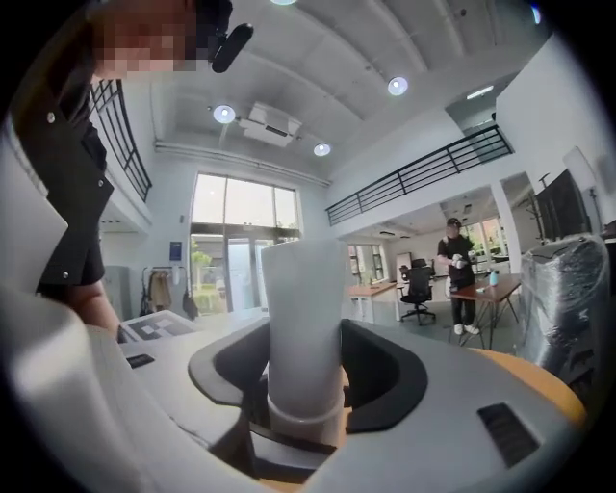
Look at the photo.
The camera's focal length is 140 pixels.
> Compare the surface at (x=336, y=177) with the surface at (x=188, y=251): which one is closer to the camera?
The surface at (x=188, y=251).
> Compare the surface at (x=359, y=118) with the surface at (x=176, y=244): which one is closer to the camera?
The surface at (x=176, y=244).
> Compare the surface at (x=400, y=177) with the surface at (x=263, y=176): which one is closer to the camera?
The surface at (x=400, y=177).
